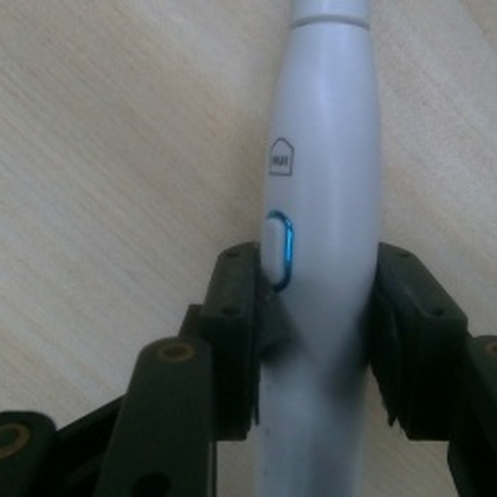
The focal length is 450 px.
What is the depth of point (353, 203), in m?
0.08
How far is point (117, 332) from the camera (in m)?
0.12
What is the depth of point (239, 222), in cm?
11.5
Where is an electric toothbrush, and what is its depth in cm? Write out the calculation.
Location: (324, 208)
Edge pixels: (261, 246), (375, 251)
Size in the image = √((375 − 261)² + (251 − 246)²) = 114 px
Actual size ≈ 2.1 cm
Depth = focal length × actual size ÷ size in the image = 450 × 2.1 ÷ 114 = 8.3 cm
